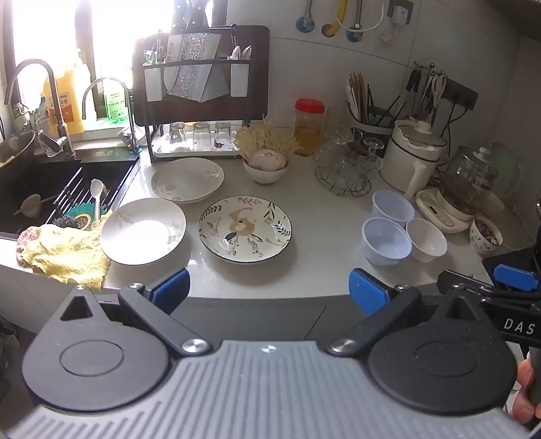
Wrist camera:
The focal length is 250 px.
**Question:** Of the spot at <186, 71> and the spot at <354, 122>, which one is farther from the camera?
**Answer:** the spot at <354, 122>

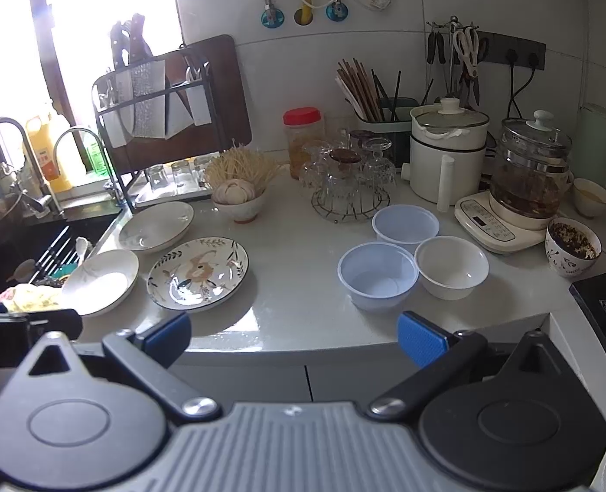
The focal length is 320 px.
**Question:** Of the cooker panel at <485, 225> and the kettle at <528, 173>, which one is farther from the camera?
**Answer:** the cooker panel

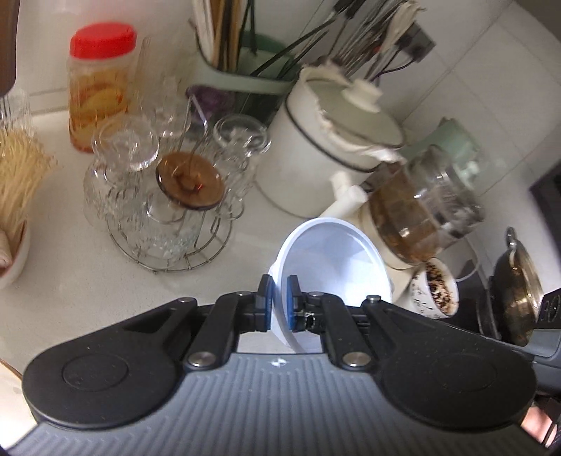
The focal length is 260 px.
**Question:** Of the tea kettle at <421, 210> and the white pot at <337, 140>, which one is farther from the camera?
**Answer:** the tea kettle

